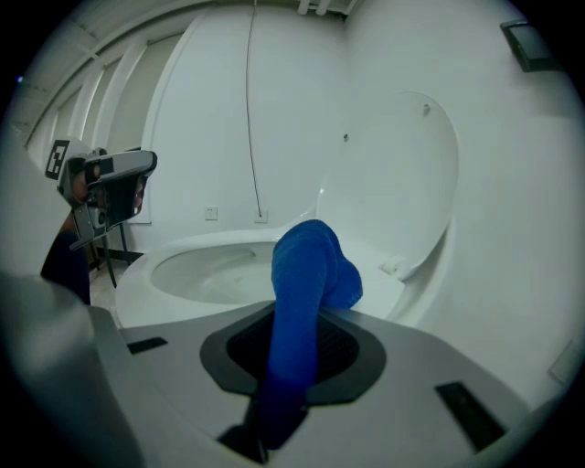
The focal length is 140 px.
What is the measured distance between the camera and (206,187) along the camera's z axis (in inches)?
31.10

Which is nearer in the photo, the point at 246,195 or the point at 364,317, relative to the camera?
the point at 364,317

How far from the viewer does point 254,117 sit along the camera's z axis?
712 millimetres

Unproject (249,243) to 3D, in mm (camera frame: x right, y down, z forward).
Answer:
(-111, 24, 332)

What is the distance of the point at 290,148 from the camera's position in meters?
0.810

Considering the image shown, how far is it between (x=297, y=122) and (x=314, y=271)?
1.021 meters

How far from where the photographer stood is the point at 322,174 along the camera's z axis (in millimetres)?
892

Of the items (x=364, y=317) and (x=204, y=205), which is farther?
(x=204, y=205)

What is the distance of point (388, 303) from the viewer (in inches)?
4.50

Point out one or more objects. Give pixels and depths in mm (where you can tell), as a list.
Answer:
- seat (366, 280)
- blue cloth (306, 283): 88 mm

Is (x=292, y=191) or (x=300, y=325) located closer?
(x=300, y=325)

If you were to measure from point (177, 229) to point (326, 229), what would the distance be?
1119 mm

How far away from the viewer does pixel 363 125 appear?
298mm

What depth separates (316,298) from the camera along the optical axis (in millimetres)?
88

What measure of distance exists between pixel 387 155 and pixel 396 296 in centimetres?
29.0

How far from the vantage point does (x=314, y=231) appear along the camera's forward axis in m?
0.110

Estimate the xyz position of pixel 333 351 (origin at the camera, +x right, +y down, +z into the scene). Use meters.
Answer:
(0.023, 0.071, 0.067)

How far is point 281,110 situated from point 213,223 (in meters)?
0.894
